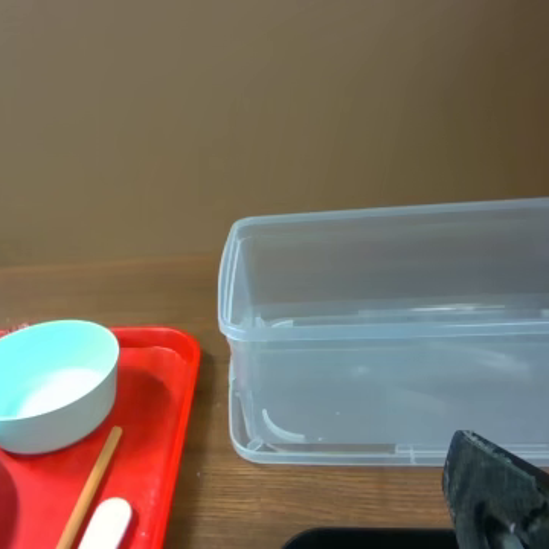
- Vertical offset of the wooden chopstick w.r.t. gripper axis, gripper frame. (Unit: cm) Return JSON. Positive means up.
- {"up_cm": -18.0}
- After a 59 cm push forward along its pointing axis, is the end effector still shy of the bowl at <37, 383>? Return JSON.
- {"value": false}
- Give the lateral move that would center the gripper on the bowl at <37, 383>. (Unit: cm) Return JSON. Count right as positive.
- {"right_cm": -14.1}
- Checking: how far is the wooden chopstick from my camera right now (cm)? Return JSON.
- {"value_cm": 33.3}
- Left or right of the gripper: the wooden chopstick? Return JSON.
- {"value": "left"}
